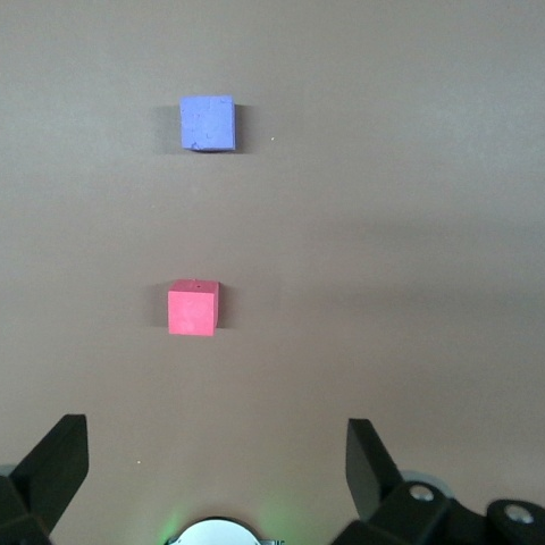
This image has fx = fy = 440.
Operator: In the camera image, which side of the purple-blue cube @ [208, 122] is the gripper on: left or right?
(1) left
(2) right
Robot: (2)
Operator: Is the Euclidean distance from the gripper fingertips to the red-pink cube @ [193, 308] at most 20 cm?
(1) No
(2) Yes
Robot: (1)
